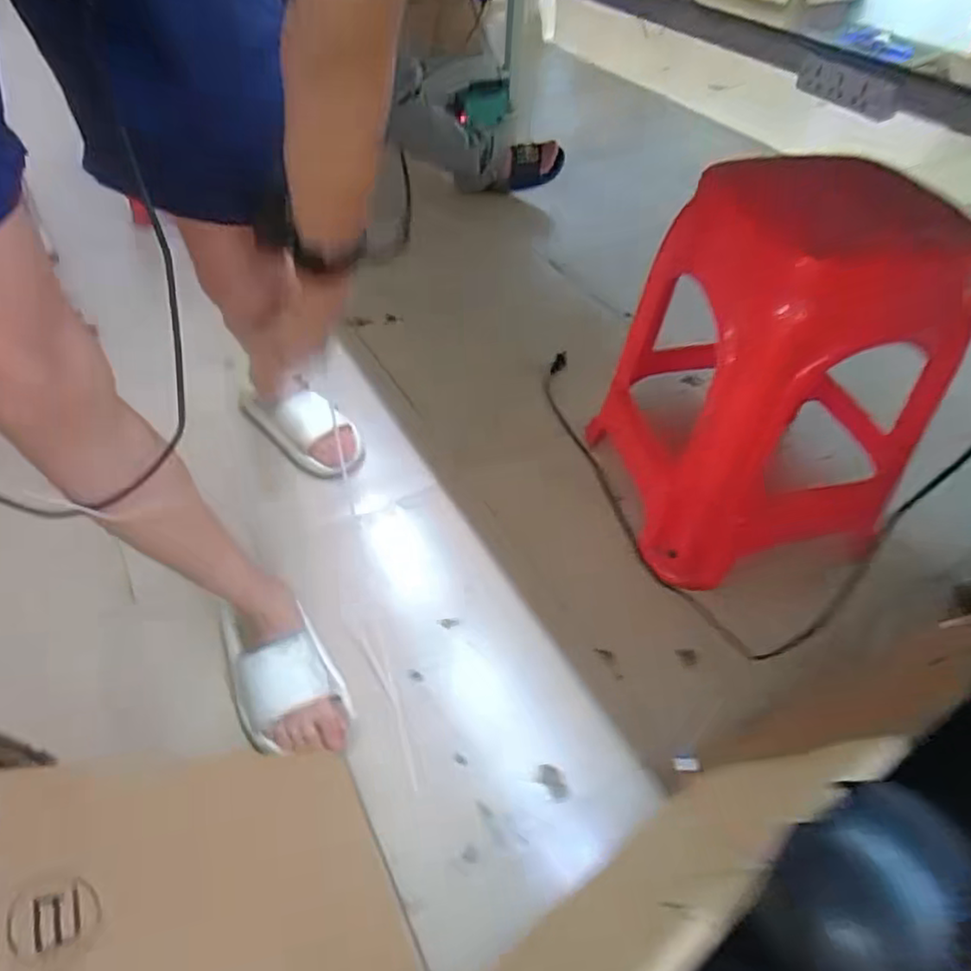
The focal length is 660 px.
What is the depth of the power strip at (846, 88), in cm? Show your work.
Edge pixels: (799, 69), (897, 107)
True span ≈ 16.4 cm
Span in the image = √((897 − 799)² + (107 − 69)²) = 105 px
Distance from the camera = focal length × true span ÷ span in the image = 660 × 16.4 ÷ 105 = 103.1 cm
